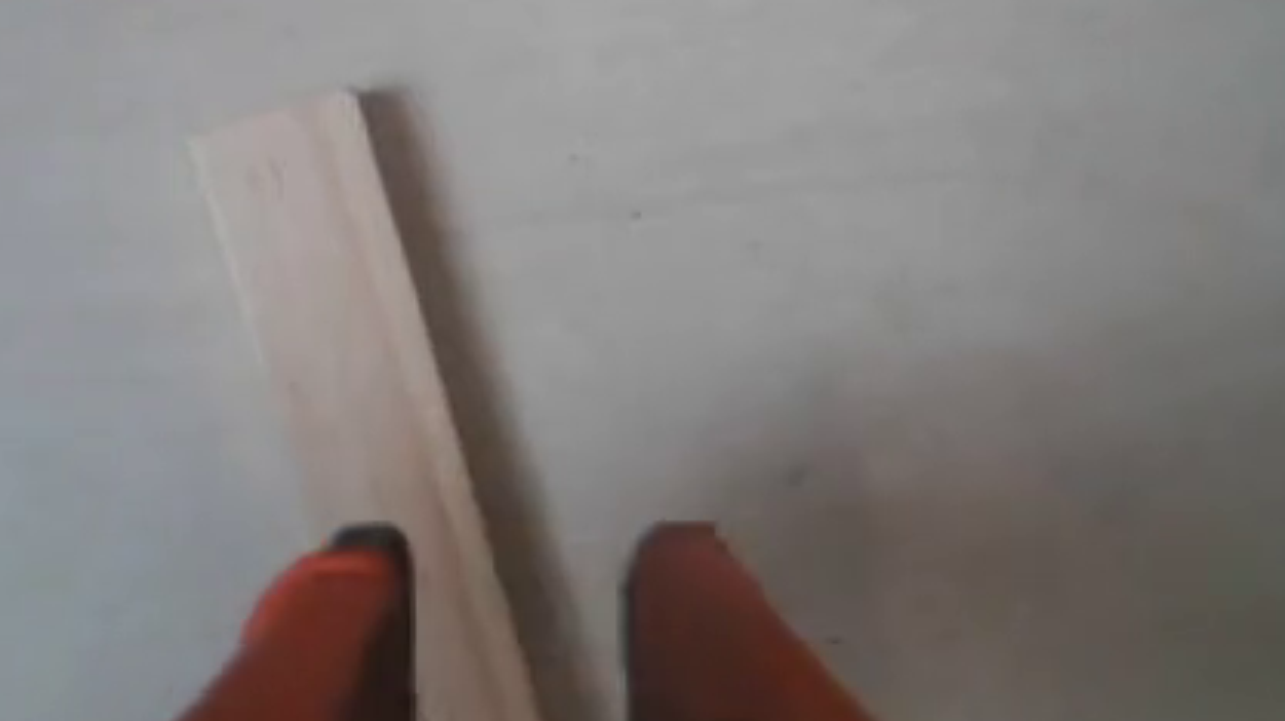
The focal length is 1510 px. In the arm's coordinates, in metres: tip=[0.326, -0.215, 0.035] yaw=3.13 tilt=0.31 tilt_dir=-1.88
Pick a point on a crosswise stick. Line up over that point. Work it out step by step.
Crosswise stick: at (288, 177)
Spot straight below the gripper: (495, 517)
Offset right in the image: about -0.021 m
Offset up in the image: about 0.035 m
Image right, in the arm's axes = (cos(yaw), sin(yaw)) = (cos(3.13), sin(3.13)) = (-1.000, 0.012)
Image up, in the arm's axes = (-sin(yaw), cos(yaw)) = (-0.012, -1.000)
Move = offset right * image right + offset up * image up = -0.021 * (-1.000, 0.012) + 0.035 * (-0.012, -1.000) = (0.021, -0.035) m
Goal = tip + move = (0.326, -0.215) + (0.021, -0.035) = (0.347, -0.250) m
Length of the move = sqrt(0.021^2 + (-0.035)^2) = 0.041 m
Lined up before the move (within 0.02 m)? 0.041 >= 0.02, so no
